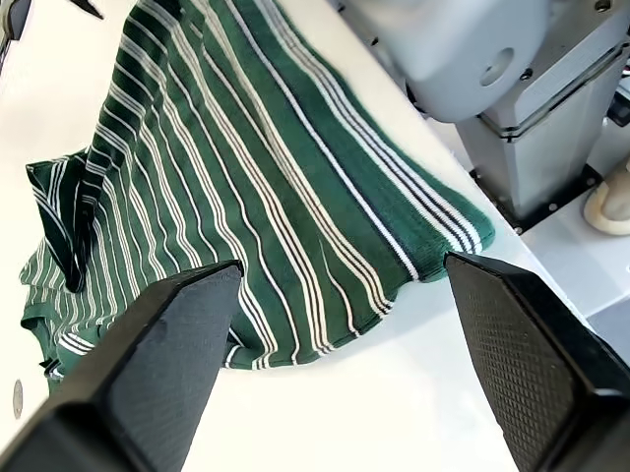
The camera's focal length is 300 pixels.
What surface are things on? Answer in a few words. A white tabletop
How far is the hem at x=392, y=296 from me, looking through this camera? 5.3 in.
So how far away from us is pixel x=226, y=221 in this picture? The depth is 8.3 in.
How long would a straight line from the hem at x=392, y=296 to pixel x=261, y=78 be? That's roughly 6.5 in.
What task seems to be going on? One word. Folding
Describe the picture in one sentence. Two black gripper fingers are over a crumpled green fabric item with white stripes on a white surface, with grey and white robot hardware at the upper right.
